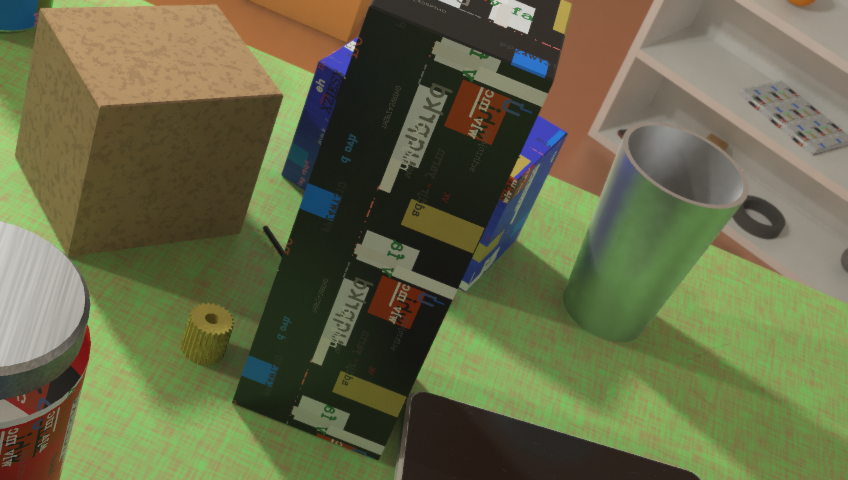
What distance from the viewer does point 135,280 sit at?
25.56 inches

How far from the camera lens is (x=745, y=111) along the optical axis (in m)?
2.515

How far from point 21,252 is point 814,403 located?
18.87 inches

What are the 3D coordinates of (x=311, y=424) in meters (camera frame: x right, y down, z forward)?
(-0.051, 0.084, 0.606)

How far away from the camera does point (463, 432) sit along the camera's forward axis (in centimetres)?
63.1

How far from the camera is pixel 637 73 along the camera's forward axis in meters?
2.654

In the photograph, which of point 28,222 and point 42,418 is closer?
point 42,418

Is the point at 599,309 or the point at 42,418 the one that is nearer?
the point at 42,418

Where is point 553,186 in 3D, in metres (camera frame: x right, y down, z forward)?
(0.081, -0.034, 0.834)

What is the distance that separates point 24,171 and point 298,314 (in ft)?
0.650

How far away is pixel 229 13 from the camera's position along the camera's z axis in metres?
2.613

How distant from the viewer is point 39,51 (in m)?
0.643

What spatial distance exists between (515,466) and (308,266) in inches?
5.91

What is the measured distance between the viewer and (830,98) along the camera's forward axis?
259.8cm

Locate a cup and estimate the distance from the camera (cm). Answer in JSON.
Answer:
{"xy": [650, 227], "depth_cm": 67.7}

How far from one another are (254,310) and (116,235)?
7.7cm

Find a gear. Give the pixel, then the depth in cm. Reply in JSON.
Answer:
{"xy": [207, 334], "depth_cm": 60.8}

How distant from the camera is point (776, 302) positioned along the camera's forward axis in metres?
0.816

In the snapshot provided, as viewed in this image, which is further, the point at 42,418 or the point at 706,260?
the point at 706,260
